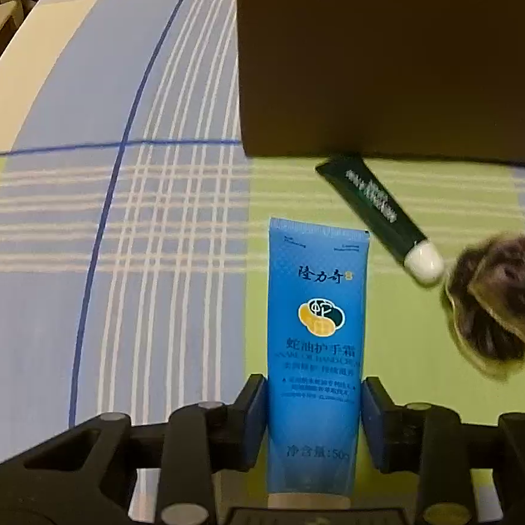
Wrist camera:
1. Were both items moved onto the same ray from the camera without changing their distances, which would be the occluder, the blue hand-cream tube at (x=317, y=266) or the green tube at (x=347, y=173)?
The blue hand-cream tube
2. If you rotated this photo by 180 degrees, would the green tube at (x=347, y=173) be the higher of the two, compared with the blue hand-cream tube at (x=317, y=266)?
No
